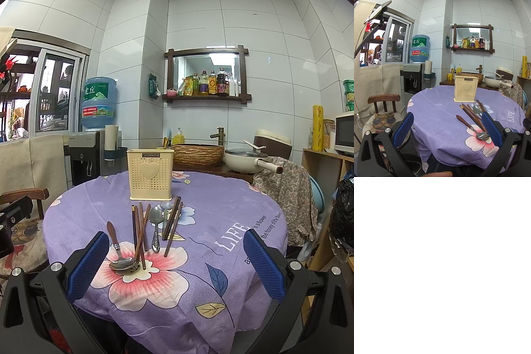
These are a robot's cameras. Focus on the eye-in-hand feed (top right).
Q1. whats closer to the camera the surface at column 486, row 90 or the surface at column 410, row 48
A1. The surface at column 486, row 90

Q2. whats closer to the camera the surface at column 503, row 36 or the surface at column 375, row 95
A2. The surface at column 375, row 95

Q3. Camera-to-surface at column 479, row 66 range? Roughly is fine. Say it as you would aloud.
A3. One hundred thirty-two centimetres

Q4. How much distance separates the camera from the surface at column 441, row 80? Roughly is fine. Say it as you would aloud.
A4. One hundred twenty-four centimetres

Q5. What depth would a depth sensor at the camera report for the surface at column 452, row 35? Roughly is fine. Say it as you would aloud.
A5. One hundred thirty-six centimetres

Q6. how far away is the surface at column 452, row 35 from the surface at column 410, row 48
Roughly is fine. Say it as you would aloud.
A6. Eighty-three centimetres

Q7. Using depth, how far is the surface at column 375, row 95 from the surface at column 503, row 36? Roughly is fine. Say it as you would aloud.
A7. Two hundred fifteen centimetres

